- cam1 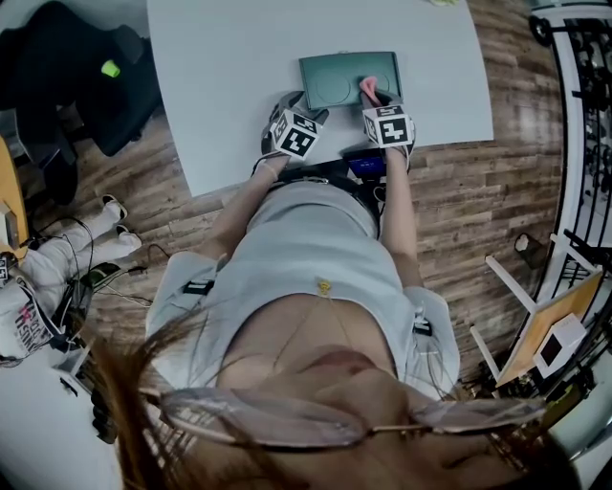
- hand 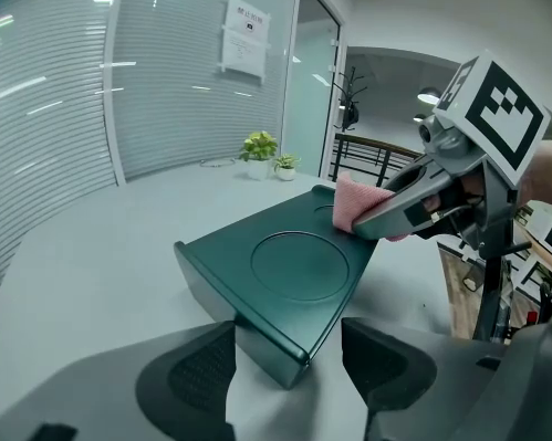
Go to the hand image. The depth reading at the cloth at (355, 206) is 15 cm.
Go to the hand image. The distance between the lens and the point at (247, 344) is 10 cm.
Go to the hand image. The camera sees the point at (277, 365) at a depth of 8 cm.
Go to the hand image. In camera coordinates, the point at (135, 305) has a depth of 15 cm.
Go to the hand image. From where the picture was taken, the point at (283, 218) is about 19 cm away.
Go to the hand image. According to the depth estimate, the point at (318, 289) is 11 cm from the camera.
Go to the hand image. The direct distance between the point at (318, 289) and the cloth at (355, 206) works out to 9 cm.
